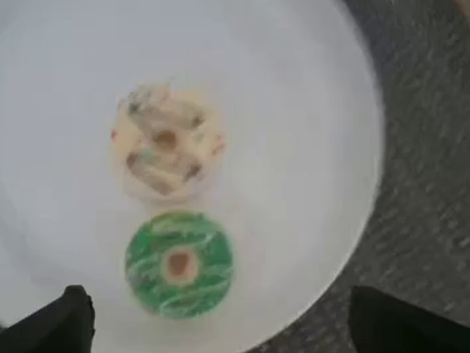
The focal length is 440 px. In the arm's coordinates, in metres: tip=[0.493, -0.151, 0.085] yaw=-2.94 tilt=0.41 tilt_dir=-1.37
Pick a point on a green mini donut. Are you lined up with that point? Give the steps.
Green mini donut: pixel (178, 265)
Spot straight below the gripper: (210, 284)
Offset right in the image ≈ -0.013 m
Offset up in the image ≈ 0.008 m
Image right, in the arm's axes = (cos(yaw), sin(yaw)) = (cos(-2.94), sin(-2.94)) = (-0.980, -0.200)
Image up, in the arm's axes = (-sin(yaw), cos(yaw)) = (0.200, -0.980)
Move = offset right × image right + offset up × image up = -0.013 × (-0.980, -0.200) + 0.008 × (0.200, -0.980) = (0.014, -0.005) m
New position = tip + move = (0.493, -0.151) + (0.014, -0.005) = (0.507, -0.156) m
Length of the move = √(0.014² + (-0.005)²) = 0.015 m
Lined up (within 0.02 m)? 0.015 < 0.02, so yes
